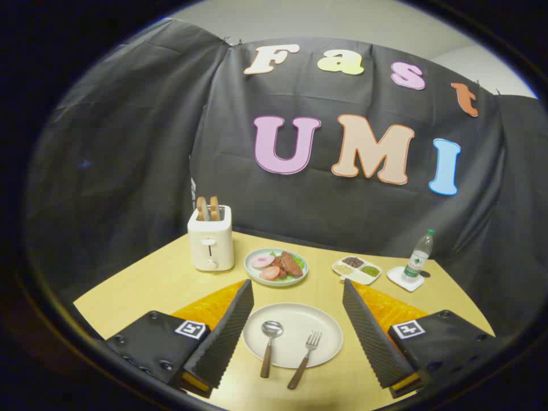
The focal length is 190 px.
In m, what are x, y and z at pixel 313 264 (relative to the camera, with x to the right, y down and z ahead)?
(0.143, 0.251, 0.656)

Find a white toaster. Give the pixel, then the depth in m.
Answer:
[212,244], 0.490 m

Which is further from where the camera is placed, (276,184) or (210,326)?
(276,184)

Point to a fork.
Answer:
(306, 359)

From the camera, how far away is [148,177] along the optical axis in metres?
0.783

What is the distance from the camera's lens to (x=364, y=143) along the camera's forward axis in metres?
0.729

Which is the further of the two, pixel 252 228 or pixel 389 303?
pixel 252 228

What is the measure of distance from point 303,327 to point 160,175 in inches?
37.30

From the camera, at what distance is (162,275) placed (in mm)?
453

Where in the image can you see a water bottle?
(419, 257)

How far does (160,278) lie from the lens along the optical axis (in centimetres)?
43.9

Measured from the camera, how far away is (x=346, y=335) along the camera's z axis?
301 mm

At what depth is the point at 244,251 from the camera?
2.297ft

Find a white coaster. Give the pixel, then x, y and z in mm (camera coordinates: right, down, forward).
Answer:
(404,278), at (466, 310, 511)

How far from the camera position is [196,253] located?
19.43 inches

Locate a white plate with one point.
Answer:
(300, 319)

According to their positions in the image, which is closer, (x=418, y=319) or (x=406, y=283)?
(x=418, y=319)

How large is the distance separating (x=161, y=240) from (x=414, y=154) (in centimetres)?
140.2

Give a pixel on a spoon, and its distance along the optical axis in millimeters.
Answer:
[269,346], 265 millimeters

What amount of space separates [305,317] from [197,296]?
0.922 feet

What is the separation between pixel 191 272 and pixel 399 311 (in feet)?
1.863

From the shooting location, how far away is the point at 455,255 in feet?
2.100

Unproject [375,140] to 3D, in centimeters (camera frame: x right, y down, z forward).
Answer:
(44.7, -35.1, 71.1)
